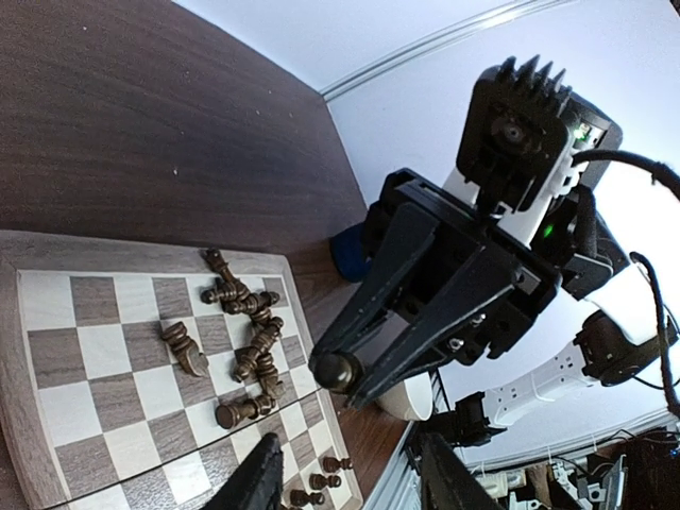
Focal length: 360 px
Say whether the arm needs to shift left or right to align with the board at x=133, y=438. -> The lateral correction needed for the board at x=133, y=438 is to the left.
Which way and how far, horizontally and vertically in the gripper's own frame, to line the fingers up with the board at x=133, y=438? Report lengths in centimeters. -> To center the board at x=133, y=438 on the tool axis, the gripper moves 12.4 centimeters to the left and 6.9 centimeters down.
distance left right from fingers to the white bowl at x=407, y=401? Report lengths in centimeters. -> Lining my fingers up with the white bowl at x=407, y=401 takes a sideways move of 7.1 centimeters to the right.
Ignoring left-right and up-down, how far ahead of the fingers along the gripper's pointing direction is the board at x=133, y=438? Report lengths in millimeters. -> Projected onto the approach axis, the distance from the fingertips to the board at x=133, y=438 comes to 43 millimeters.
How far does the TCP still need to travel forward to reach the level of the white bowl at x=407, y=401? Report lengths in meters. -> Only counting the approach direction, the white bowl at x=407, y=401 is forward of the fingertip plane by 0.265 meters.
